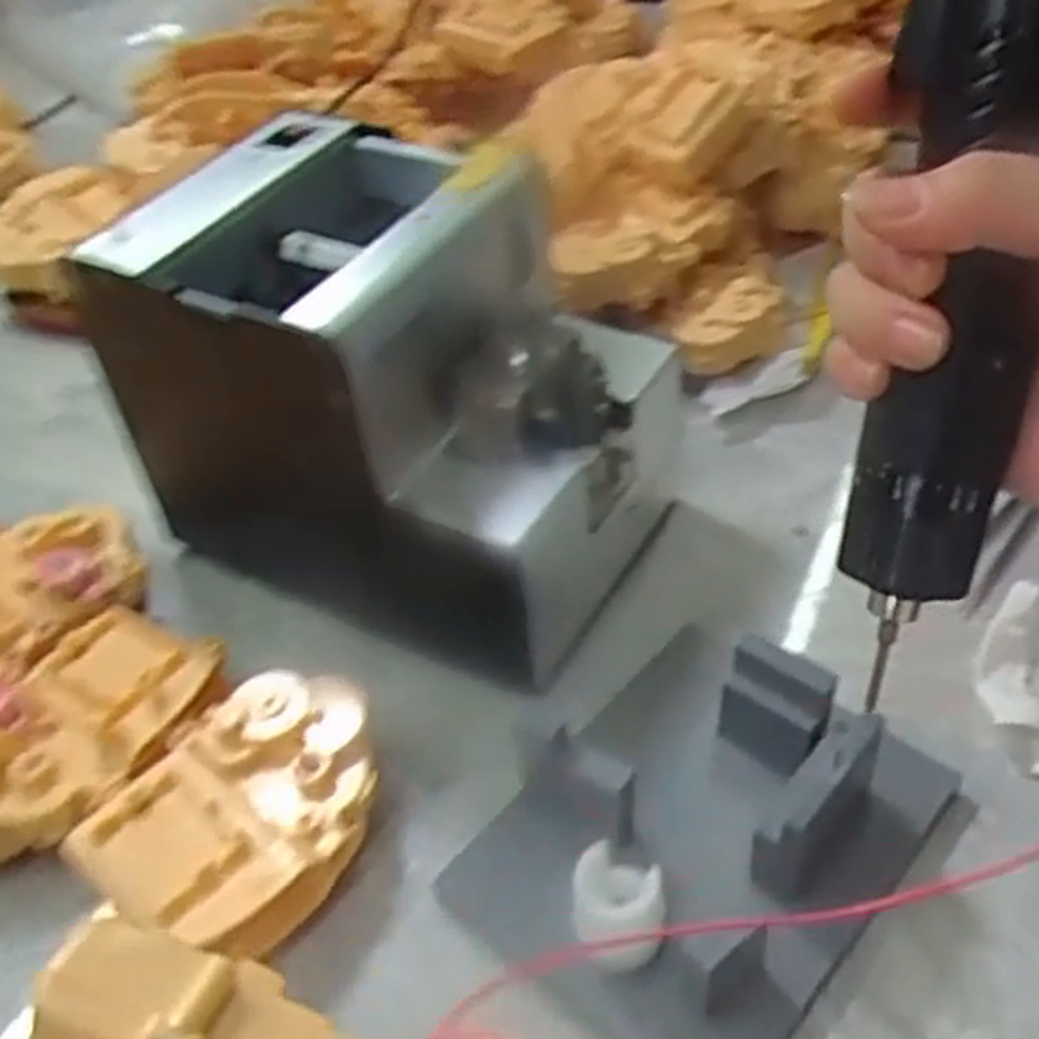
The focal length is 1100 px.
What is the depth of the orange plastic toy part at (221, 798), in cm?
35.5
